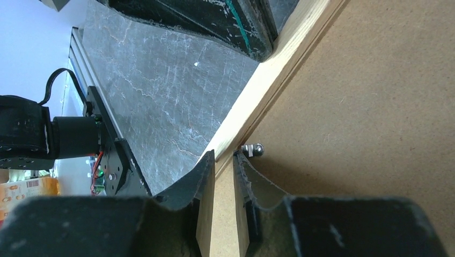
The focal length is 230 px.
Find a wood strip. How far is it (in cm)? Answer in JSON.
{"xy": [312, 16], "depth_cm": 10.5}
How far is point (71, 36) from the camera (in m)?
0.54
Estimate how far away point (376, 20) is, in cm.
9.5
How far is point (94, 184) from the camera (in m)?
0.37
